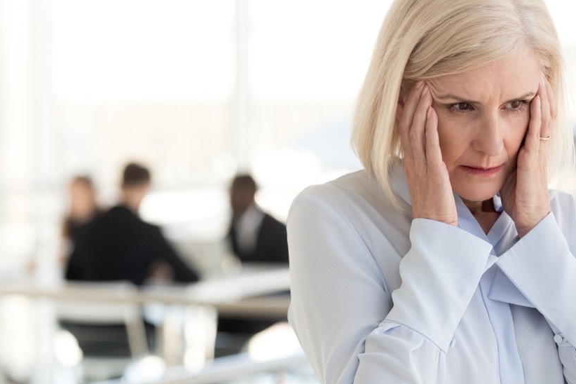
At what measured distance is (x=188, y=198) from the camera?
823 cm

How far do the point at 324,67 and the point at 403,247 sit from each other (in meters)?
6.54

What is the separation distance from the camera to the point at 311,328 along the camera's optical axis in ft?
4.02

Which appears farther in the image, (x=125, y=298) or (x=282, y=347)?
(x=282, y=347)

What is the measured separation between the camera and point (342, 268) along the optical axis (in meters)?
1.21

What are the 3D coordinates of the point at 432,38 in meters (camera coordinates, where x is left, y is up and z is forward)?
(-0.19, 0.21, 1.21)

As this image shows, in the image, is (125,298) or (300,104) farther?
(300,104)

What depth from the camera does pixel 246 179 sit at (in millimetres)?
5597

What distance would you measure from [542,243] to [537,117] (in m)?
0.18

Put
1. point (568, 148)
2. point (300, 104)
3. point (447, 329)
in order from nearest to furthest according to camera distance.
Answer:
1. point (447, 329)
2. point (568, 148)
3. point (300, 104)

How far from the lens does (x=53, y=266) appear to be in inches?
329

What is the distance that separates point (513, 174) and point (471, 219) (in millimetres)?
90

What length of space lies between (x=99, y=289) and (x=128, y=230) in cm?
119

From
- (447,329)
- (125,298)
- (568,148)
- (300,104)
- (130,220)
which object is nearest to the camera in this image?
(447,329)

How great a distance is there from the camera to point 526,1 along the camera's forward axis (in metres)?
1.26

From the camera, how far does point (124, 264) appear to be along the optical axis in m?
5.18

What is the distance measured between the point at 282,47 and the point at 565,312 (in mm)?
6722

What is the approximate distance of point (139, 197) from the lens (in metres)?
5.46

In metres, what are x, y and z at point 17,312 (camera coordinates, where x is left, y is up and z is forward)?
(1.62, -0.73, 5.38)

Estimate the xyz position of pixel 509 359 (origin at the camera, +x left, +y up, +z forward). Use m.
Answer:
(-0.30, -0.23, 1.24)

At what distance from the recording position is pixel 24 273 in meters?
7.31

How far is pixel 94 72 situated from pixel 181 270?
351cm

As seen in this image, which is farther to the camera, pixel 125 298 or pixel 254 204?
pixel 254 204
